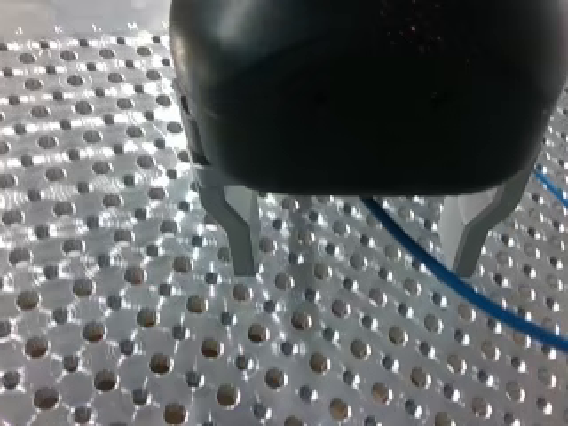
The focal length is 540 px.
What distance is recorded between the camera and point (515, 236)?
0.952 ft

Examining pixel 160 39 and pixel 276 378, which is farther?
pixel 160 39

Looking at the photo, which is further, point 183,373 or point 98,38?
point 98,38

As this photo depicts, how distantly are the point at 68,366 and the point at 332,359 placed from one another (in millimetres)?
103

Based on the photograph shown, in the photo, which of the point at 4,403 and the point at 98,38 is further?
the point at 98,38

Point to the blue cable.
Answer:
(485, 307)

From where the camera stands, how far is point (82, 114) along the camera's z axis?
0.278 m

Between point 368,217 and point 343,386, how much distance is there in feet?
0.303

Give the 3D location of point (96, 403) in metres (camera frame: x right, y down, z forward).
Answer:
(-0.067, 0.069, 0.197)

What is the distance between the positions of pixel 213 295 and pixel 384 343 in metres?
0.078

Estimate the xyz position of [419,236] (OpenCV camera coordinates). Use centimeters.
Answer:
(7.0, 1.2, 27.6)

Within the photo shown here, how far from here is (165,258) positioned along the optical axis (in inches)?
9.40

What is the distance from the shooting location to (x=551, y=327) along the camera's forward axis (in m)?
0.259

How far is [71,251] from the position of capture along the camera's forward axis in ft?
0.781

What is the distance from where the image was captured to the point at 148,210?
0.252m

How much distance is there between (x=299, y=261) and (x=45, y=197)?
11.6cm

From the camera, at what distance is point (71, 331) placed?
8.32 inches

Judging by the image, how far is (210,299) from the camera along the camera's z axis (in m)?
0.231
